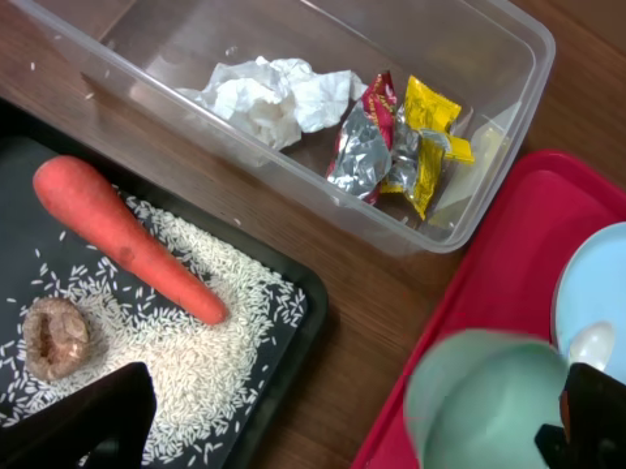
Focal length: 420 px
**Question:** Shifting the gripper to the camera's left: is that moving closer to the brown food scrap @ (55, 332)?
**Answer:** Yes

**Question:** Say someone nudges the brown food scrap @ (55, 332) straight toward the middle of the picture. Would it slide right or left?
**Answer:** Right

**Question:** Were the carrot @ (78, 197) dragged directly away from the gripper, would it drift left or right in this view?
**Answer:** Left

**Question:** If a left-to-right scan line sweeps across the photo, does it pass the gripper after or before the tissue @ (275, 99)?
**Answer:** After

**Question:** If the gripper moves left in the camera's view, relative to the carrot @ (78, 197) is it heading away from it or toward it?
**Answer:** Toward it

